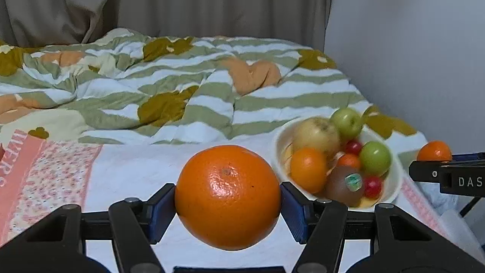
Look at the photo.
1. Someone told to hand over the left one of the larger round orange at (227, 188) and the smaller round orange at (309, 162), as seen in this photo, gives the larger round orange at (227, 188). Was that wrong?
no
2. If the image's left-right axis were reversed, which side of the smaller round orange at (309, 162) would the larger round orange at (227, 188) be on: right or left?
right
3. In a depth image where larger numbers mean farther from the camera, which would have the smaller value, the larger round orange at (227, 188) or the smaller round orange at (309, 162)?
the larger round orange
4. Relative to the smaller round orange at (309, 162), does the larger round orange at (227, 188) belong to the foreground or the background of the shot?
the foreground
